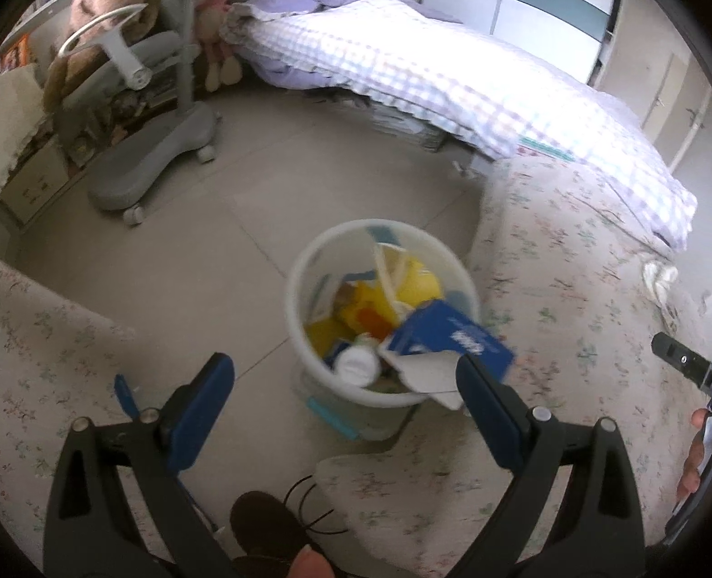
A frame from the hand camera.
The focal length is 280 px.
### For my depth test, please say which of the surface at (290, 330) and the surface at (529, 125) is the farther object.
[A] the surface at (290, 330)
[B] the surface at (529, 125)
B

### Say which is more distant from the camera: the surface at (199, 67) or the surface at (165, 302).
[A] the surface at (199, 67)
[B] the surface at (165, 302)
A

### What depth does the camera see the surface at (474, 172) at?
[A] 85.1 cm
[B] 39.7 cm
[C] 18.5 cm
A

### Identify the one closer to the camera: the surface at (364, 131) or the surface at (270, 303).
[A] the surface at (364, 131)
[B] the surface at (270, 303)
B

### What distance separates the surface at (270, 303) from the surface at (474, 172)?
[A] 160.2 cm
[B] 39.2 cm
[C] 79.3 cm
C

